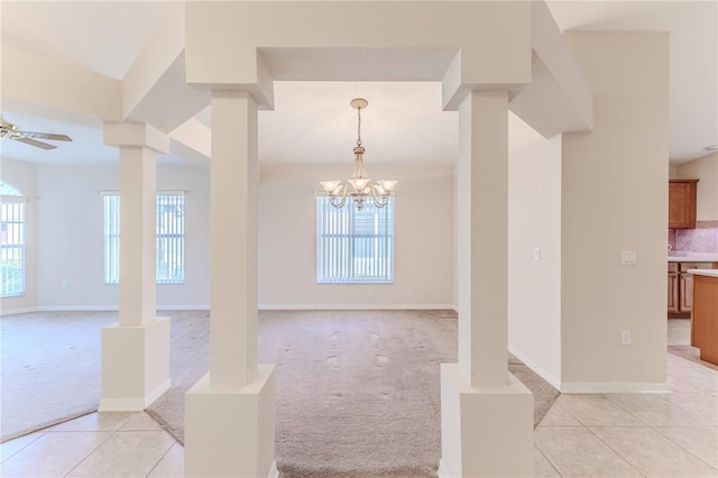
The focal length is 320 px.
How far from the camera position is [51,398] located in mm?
2719

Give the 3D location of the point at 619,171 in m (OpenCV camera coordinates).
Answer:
(2.29, -0.60, 2.81)

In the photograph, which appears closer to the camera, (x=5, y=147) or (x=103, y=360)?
(x=103, y=360)

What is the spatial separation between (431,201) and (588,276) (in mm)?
3450

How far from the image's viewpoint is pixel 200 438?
1.50m

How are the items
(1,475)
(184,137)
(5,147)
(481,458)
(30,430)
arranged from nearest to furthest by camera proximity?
1. (481,458)
2. (1,475)
3. (30,430)
4. (184,137)
5. (5,147)

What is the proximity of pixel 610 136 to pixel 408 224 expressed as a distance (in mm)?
3551

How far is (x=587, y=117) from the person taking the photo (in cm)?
261

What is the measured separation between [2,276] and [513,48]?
322 inches

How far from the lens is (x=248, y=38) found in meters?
1.52

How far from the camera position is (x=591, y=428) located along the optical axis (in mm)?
2293

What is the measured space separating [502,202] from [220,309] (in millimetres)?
1485

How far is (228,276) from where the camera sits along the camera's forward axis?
1.57m

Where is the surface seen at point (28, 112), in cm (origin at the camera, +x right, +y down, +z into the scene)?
(-243, -93, 235)

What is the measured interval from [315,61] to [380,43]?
0.35m

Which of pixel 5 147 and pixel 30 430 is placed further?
pixel 5 147

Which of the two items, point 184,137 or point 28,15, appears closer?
point 28,15

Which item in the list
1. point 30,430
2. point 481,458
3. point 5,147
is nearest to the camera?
point 481,458

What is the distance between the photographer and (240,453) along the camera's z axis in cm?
149

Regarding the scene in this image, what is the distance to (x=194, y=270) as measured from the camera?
6.01 meters

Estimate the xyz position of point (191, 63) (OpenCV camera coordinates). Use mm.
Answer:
(-787, -824, 1502)

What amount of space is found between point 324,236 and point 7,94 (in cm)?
433

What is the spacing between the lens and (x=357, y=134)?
4590 mm
